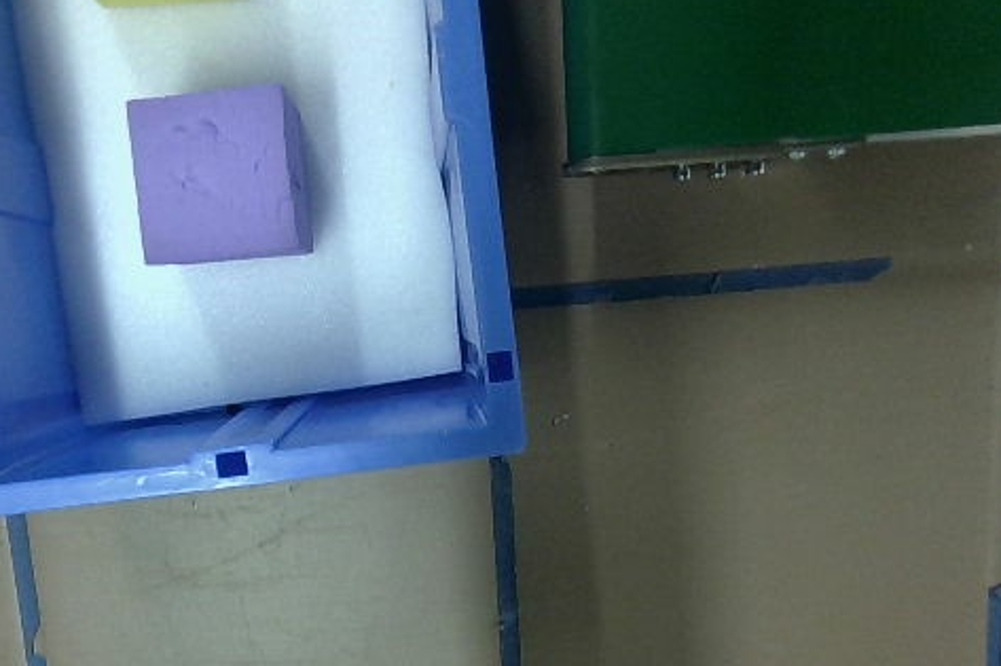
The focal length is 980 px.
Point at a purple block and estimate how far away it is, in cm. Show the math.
Position in the image: (219, 174)
Endpoints: (209, 92), (229, 260)
Apparent size = √((229 - 209)² + (260 - 92)²) = 169 px
Real size ≈ 6.2 cm
Depth = focal length · real size / apparent size = 980 · 6.2 / 169 = 36.0 cm
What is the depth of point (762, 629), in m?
0.49
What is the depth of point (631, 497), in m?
0.48
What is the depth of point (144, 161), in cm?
37.4
